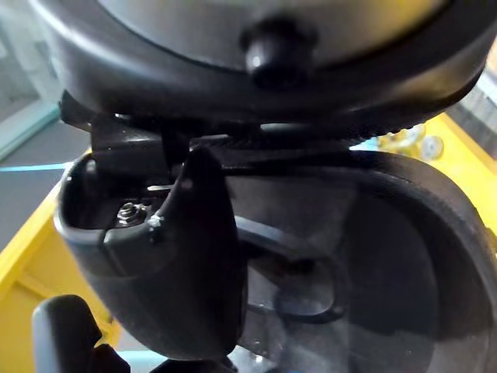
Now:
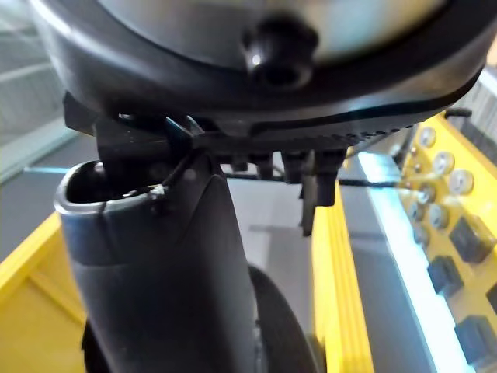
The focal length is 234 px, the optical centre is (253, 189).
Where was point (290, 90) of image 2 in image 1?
on the gripper
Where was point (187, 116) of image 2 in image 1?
on the gripper
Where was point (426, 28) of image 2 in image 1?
on the gripper
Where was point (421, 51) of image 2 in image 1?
on the gripper
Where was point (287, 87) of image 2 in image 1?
on the gripper
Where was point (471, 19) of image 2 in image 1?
on the gripper
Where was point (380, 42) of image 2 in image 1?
on the gripper
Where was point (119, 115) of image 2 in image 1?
on the gripper
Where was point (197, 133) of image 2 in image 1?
on the gripper
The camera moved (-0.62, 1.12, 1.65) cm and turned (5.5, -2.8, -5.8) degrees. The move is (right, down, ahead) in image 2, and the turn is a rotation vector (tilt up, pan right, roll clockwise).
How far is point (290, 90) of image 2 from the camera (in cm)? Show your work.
Match in image 1: it moves with the camera, so can't triangulate
Estimated depth ≈ 5.2 cm
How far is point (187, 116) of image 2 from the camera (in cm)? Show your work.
Match in image 1: it moves with the camera, so can't triangulate
Estimated depth ≈ 6.1 cm
